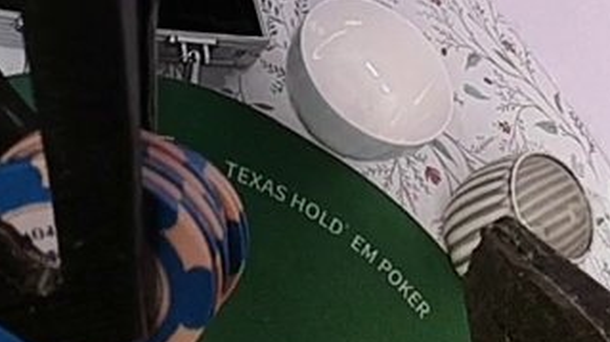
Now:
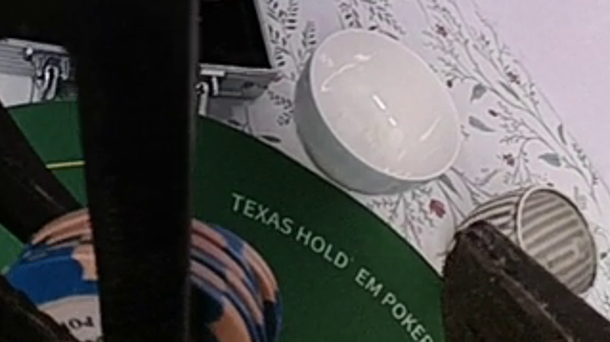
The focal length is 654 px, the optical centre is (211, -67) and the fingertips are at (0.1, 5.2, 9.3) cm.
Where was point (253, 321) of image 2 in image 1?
[212, 235]
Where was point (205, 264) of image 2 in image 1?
[161, 174]
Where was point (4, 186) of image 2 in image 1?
out of view
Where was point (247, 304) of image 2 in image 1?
[206, 217]
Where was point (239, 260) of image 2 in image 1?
[201, 177]
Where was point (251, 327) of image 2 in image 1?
[210, 240]
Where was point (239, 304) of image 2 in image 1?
[197, 215]
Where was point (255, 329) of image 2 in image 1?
[215, 243]
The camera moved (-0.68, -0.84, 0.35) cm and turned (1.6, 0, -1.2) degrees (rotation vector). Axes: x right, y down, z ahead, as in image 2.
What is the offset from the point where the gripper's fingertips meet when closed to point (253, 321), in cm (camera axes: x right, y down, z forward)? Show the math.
Match in image 1: (212, 235)
Lens distortion: too large to triangulate
Depth ≈ 7.7 cm
Right of the camera ≈ 0.6 cm
Down from the camera ≈ 5.2 cm
From the fingertips = (right, down, depth) − fingertips = (0.6, 5.2, 7.7) − (0.1, 5.2, 9.3) = (0.5, 0.0, -1.6) cm
Would closing now pinch that exact spot? yes
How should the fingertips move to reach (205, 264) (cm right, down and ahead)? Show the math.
Match in image 1: (161, 174)
Lens distortion: too large to triangulate
Depth ≈ 7.8 cm
Right of the camera ≈ -0.1 cm
Down from the camera ≈ 4.3 cm
From the fingertips = (right, down, depth) − fingertips = (-0.1, 4.3, 7.8) − (0.1, 5.2, 9.3) = (-0.2, -0.9, -1.5) cm
Would closing now pinch that exact spot? maybe
